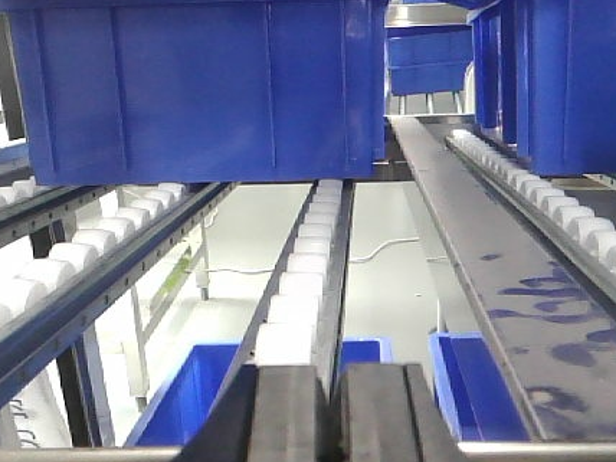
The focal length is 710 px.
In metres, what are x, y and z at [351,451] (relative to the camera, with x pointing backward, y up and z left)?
(-0.090, -0.027, -0.005)

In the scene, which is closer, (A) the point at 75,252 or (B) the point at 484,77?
(A) the point at 75,252

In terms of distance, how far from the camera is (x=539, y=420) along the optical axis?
0.655 ft

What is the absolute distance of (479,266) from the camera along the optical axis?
0.35 m

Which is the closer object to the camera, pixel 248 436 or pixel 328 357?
pixel 248 436

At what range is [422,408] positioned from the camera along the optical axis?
99mm

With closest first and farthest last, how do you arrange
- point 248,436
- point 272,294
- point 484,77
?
point 248,436 < point 272,294 < point 484,77

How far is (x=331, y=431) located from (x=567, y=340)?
0.570 ft

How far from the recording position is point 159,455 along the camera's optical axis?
0.14 m

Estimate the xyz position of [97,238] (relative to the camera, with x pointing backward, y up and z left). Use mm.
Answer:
(-483, -5, 142)

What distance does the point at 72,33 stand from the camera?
627 mm

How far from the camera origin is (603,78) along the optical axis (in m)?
0.59

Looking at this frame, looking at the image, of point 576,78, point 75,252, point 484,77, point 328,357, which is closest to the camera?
point 328,357

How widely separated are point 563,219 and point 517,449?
36.0cm

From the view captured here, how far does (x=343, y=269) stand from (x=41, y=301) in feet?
0.53

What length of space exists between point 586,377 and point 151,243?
0.37 metres

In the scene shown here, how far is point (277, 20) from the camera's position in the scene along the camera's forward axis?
608mm

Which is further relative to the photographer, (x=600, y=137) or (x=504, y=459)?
(x=600, y=137)

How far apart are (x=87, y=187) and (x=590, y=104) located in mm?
487

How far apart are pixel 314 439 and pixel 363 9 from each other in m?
0.55

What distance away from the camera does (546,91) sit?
1.968 ft

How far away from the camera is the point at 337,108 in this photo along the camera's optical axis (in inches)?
24.95

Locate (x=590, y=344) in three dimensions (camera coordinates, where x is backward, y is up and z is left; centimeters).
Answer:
(-24.2, -3.8, -9.6)
